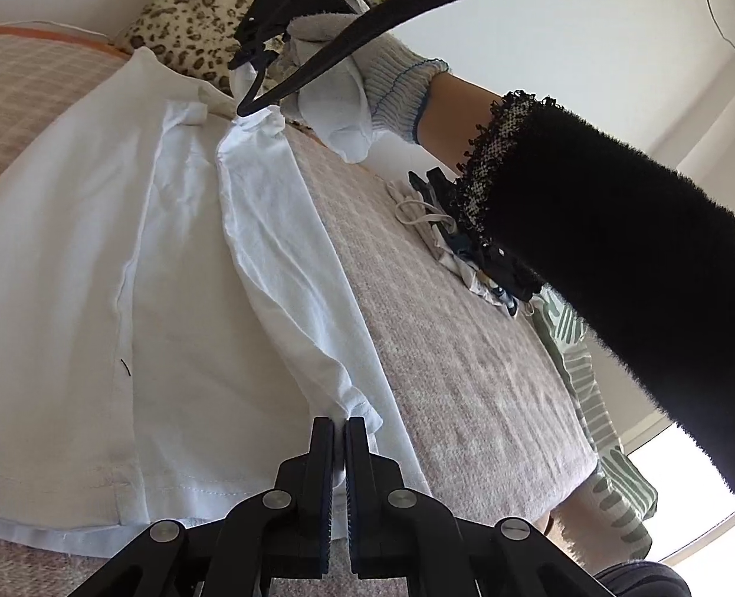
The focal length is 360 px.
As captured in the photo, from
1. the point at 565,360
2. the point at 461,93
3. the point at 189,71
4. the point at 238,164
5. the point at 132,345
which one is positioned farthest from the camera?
the point at 565,360

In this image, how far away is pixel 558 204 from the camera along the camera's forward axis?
0.515 feet

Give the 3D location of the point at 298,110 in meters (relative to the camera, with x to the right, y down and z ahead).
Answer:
(-0.048, -0.141, 0.241)

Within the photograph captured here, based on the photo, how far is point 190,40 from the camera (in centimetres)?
39.3

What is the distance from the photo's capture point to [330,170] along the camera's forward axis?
0.474m

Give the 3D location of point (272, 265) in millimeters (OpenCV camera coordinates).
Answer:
(-58, -21, 218)

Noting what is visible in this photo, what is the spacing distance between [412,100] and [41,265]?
223mm

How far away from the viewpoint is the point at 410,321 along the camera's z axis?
1.003 ft

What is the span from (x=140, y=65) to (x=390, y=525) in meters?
0.477

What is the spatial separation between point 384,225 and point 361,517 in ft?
1.350

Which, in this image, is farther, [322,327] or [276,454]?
[322,327]

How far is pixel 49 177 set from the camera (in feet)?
0.434

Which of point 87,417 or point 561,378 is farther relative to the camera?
point 561,378

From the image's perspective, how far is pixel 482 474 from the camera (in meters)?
0.225

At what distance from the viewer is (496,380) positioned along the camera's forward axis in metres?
0.362

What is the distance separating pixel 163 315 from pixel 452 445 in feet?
0.625

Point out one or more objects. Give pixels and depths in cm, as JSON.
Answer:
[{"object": "pink checked cover", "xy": [464, 367], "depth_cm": 32.1}, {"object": "white T-shirt", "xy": [51, 308], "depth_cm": 9.8}, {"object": "long strip", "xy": [287, 273], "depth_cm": 22.3}]

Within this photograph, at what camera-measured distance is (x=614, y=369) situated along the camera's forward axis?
130.1 centimetres
